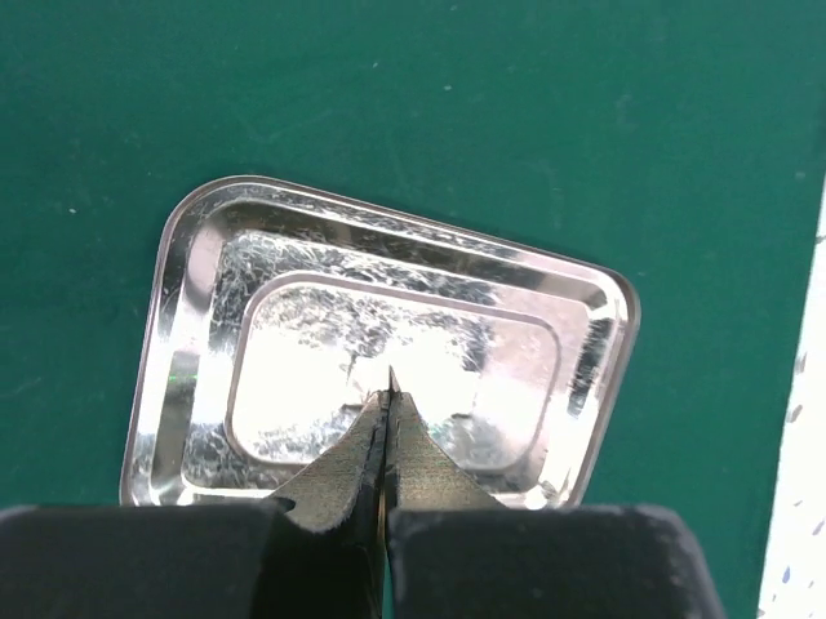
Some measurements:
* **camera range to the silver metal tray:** 8.6 inches.
